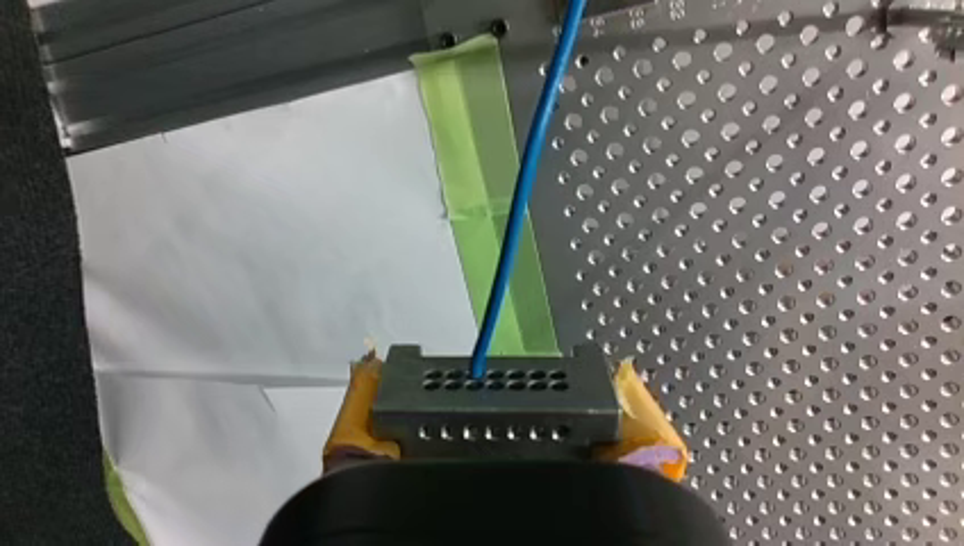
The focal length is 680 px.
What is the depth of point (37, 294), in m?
0.501
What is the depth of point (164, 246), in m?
0.494
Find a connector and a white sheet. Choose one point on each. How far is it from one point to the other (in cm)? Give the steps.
Connector: at (494, 399), depth: about 11.4 cm
White sheet: at (248, 249), depth: about 47.3 cm
Offset in the image plane: about 17.1 cm
Depth offset = 47.3 - 11.4 = 35.9 cm
Total distance = sqrt(offset in the image plane^2 + depth offset^2) = sqrt(17.1^2 + 35.9^2) = 39.8 cm
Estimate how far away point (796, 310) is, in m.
0.384
